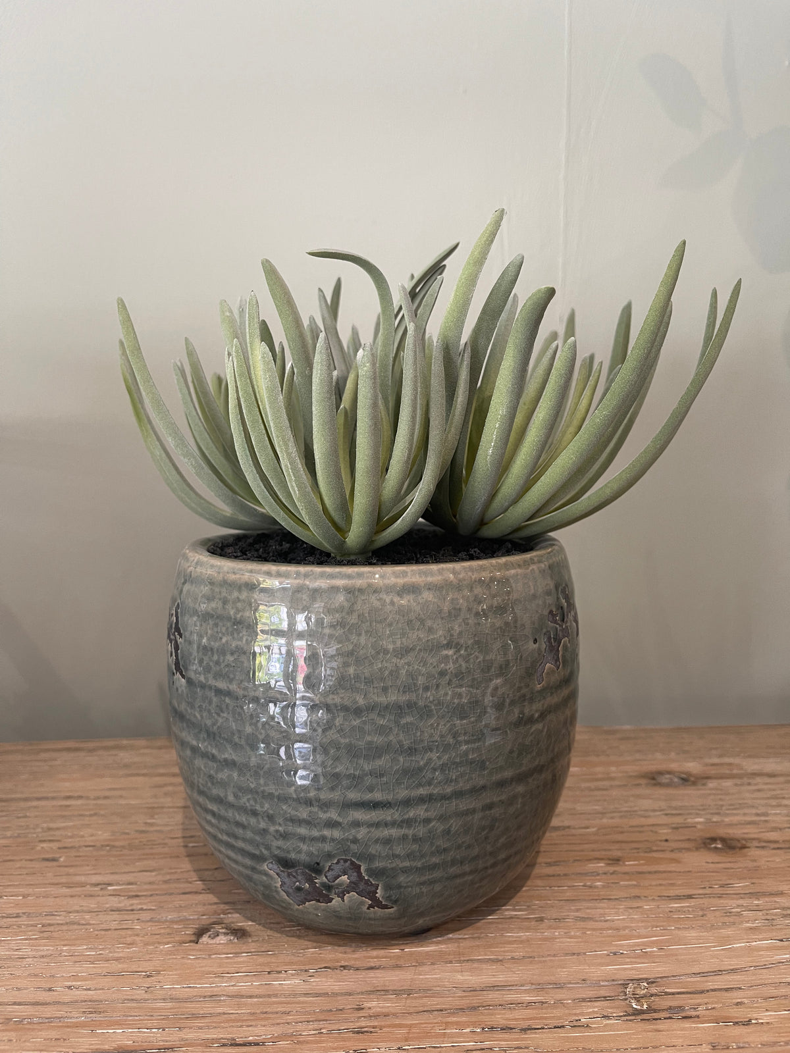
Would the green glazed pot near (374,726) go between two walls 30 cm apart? Yes.
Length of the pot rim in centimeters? 12.9
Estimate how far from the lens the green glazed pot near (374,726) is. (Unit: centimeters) 36.3
